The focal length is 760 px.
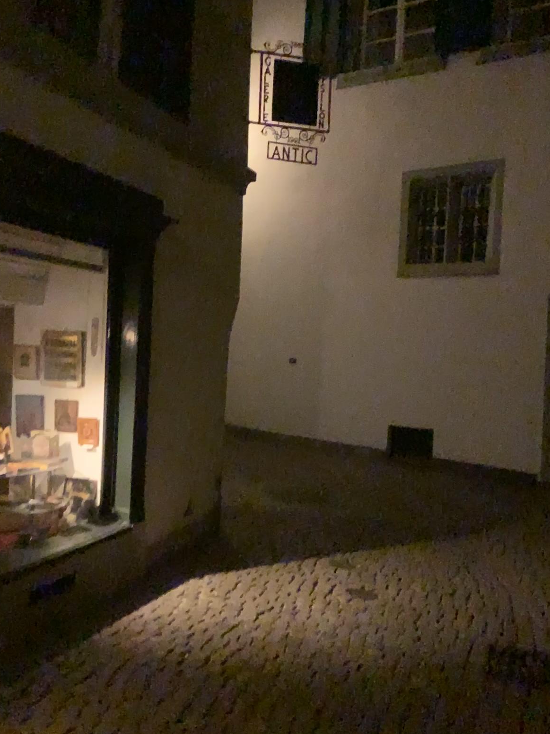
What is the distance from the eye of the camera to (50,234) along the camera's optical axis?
415 centimetres

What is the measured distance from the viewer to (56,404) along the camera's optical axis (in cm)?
485

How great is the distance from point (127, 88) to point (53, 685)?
10.9 ft

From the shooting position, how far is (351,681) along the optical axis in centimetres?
361

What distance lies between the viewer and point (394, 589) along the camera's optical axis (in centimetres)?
492

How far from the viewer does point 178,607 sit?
4.35m

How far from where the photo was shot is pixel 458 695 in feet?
11.7

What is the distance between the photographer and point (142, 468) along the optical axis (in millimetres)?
4958

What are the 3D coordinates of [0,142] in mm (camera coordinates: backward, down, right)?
(-3384, -1006, -1230)

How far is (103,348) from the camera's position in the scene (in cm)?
476

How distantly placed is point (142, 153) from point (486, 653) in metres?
3.57

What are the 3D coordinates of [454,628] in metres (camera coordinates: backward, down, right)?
(-4.40, 1.52, 1.04)

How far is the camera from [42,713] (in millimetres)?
3099

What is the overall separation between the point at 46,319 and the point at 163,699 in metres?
2.52

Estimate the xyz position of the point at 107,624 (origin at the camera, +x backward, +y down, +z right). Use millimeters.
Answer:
(-4080, 1390, -907)
